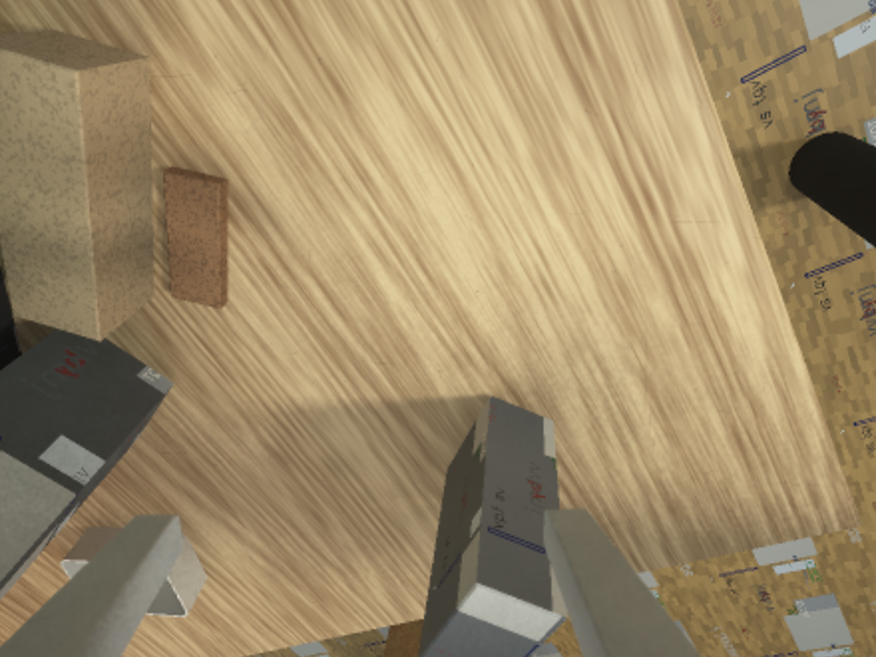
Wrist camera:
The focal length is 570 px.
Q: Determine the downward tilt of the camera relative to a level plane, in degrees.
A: About 59°
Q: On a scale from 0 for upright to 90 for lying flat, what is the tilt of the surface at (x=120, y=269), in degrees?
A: About 0°
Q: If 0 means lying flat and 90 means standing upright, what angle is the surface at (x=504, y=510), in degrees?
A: About 90°
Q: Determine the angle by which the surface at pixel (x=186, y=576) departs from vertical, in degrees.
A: About 0°
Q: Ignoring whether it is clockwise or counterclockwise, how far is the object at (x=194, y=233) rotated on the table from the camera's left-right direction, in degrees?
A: About 78°
